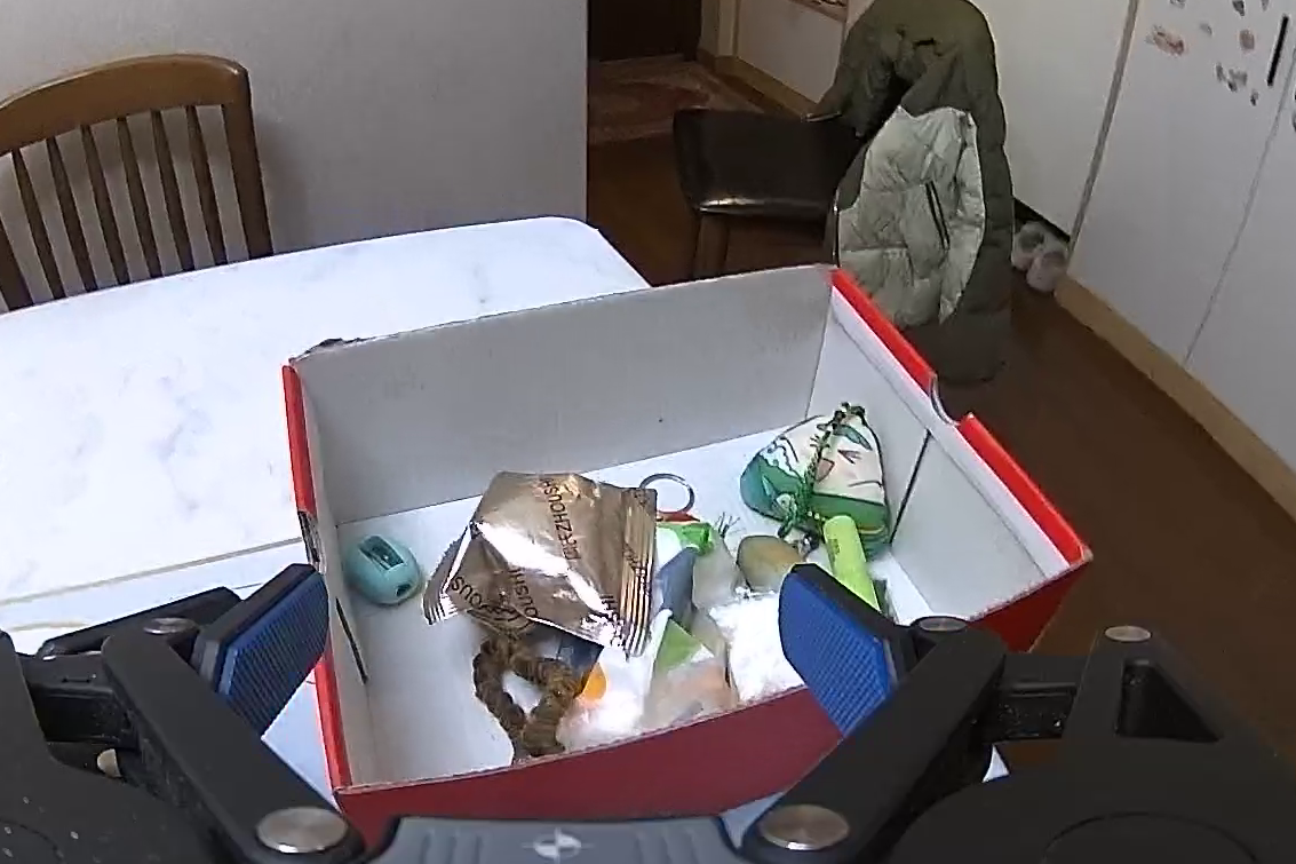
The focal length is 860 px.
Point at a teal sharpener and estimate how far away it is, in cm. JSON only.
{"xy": [386, 569], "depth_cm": 38.6}
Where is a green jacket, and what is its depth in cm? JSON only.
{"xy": [919, 181], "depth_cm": 122.1}
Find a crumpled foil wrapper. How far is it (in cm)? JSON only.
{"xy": [550, 547], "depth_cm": 33.8}
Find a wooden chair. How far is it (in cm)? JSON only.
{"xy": [117, 172], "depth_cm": 109.5}
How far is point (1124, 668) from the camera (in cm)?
7.4
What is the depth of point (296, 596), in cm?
11.4
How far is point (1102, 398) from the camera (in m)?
1.586
